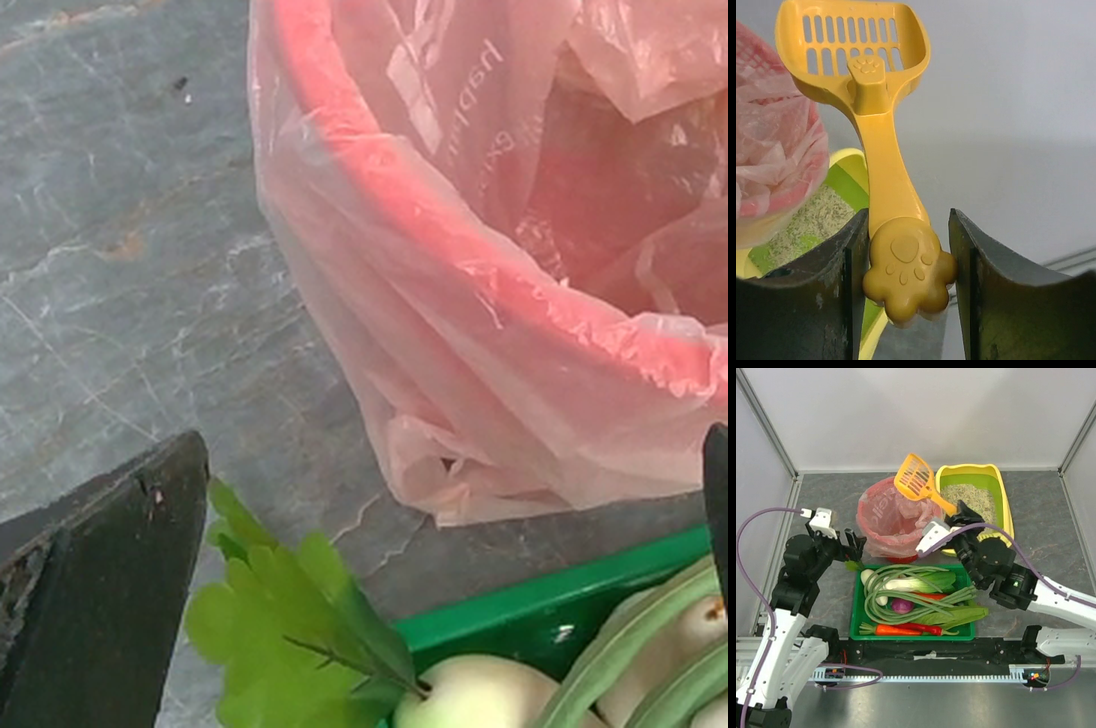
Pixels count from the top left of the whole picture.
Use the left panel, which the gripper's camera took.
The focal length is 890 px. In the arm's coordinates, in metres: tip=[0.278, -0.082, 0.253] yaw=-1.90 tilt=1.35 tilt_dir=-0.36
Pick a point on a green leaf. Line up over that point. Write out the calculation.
Green leaf: pixel (280, 645)
Going straight down, the gripper lands at: (399, 630)
Error right in the image ≈ -0.036 m
Error up in the image ≈ -0.011 m
Image right, in the arm's axes = (cos(yaw), sin(yaw)) = (cos(-1.90), sin(-1.90)) = (-0.323, -0.946)
Image up, in the arm's axes = (-sin(yaw), cos(yaw)) = (0.946, -0.323)
Move = error right · image right + error up · image up = -0.036 · (-0.323, -0.946) + (-0.011) · (0.946, -0.323) = (0.001, 0.038) m
Target = tip + move = (0.278, -0.082) + (0.001, 0.038) = (0.279, -0.044) m
Length of the move = √(0.001² + 0.038²) = 0.038 m
Already lined up (within 0.02 m)? 0.038 ≥ 0.02, so no
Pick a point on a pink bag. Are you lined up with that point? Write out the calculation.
Pink bag: pixel (727, 135)
Going straight down, the gripper lands at: (399, 630)
Error right in the image ≈ 0.124 m
Error up in the image ≈ 0.187 m
Image right, in the arm's axes = (cos(yaw), sin(yaw)) = (cos(-1.90), sin(-1.90)) = (-0.323, -0.946)
Image up, in the arm's axes = (-sin(yaw), cos(yaw)) = (0.946, -0.323)
Move = error right · image right + error up · image up = 0.124 · (-0.323, -0.946) + 0.187 · (0.946, -0.323) = (0.137, -0.178) m
Target = tip + move = (0.278, -0.082) + (0.137, -0.178) = (0.415, -0.260) m
Length of the move = √(0.137² + (-0.178)²) = 0.225 m
Lined up (within 0.02 m)? 0.225 ≥ 0.02, so no
